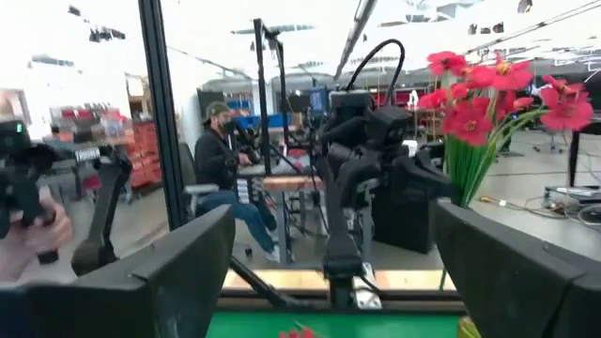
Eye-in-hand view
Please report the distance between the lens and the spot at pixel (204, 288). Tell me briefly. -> Maybe 8.2 centimetres.
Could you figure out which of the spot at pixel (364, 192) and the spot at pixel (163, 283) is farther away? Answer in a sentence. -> My answer is the spot at pixel (364, 192).
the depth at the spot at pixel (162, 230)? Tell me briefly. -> 334.0 centimetres from the camera.
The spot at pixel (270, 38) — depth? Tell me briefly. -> Approximately 243.6 centimetres.
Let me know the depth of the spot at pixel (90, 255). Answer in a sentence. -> I'd estimate 69.5 centimetres.
